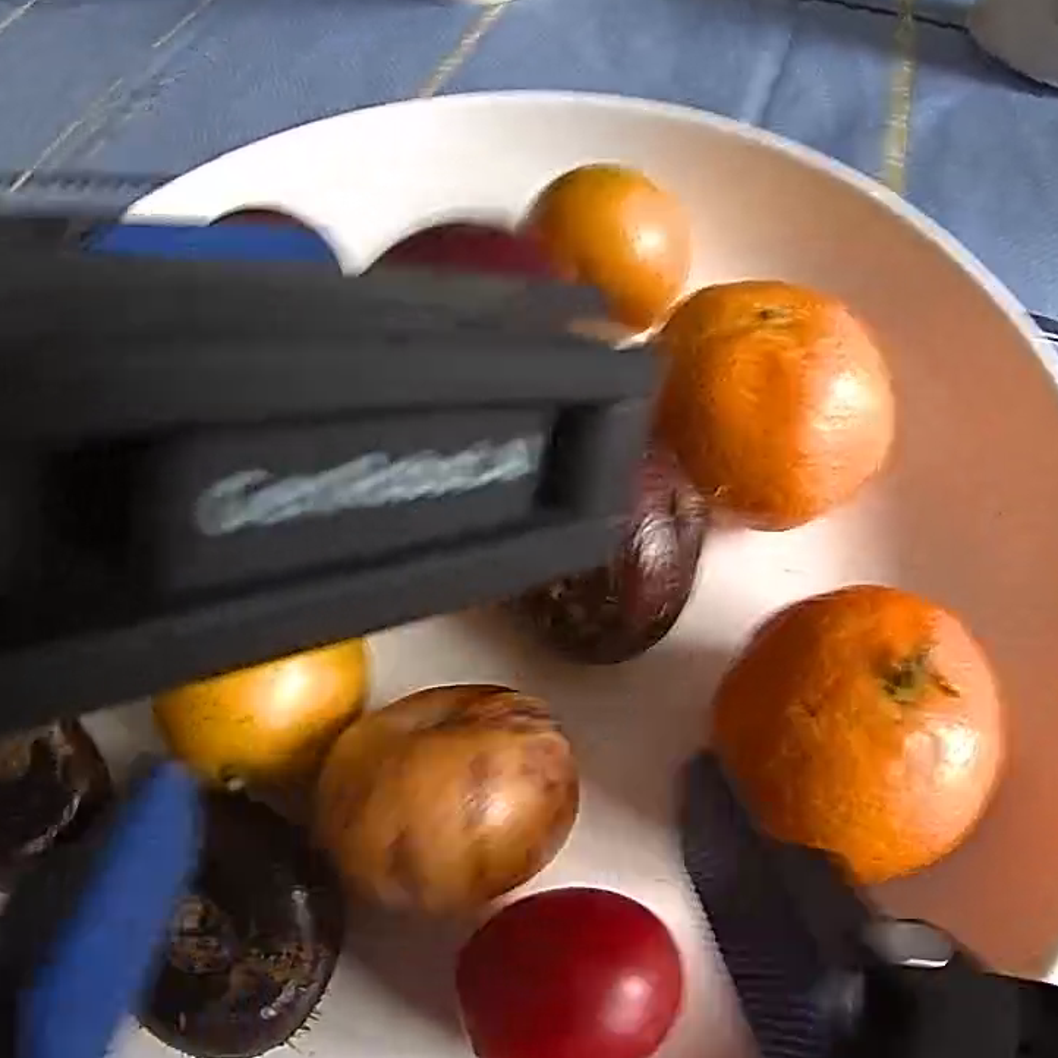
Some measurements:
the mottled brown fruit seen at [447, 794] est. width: 4 cm.
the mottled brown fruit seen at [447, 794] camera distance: 11 cm.
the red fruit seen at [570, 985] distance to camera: 11 cm.
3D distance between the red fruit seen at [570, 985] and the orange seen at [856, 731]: 5 cm.
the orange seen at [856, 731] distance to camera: 11 cm.
